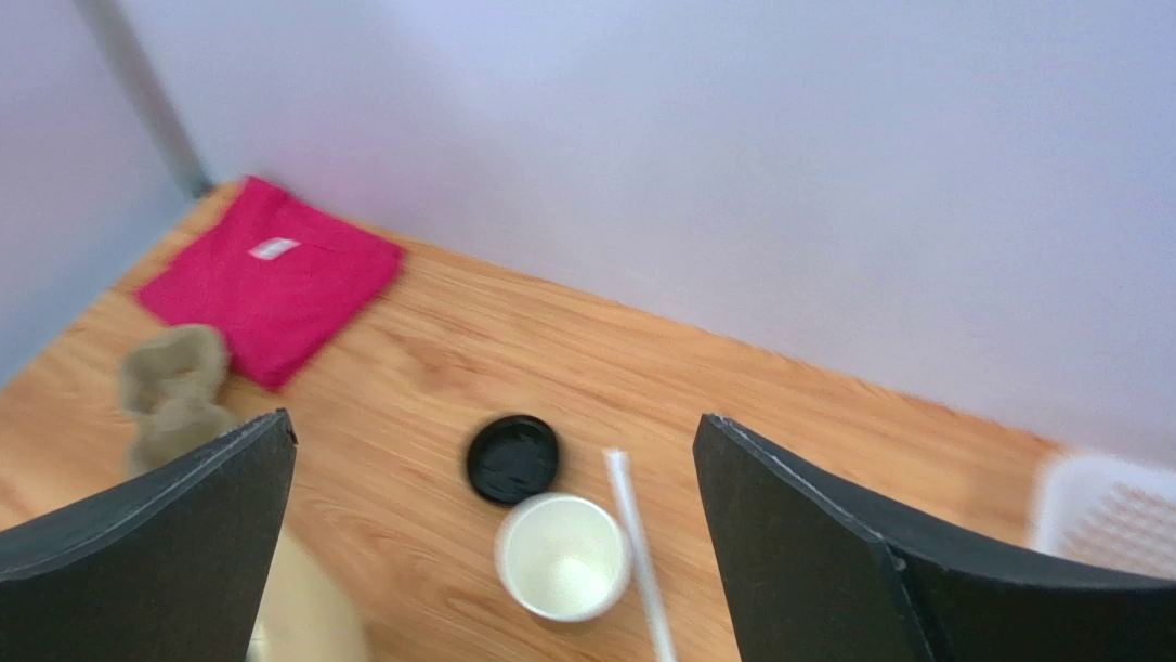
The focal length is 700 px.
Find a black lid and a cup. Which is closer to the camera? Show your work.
Black lid: pixel (515, 449), depth ≈ 63.5 cm
Cup: pixel (563, 557), depth ≈ 48.4 cm
Depths: 48.4 < 63.5
Closer: cup
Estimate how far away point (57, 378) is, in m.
0.749
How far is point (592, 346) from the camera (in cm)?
70.3
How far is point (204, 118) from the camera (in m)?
0.848
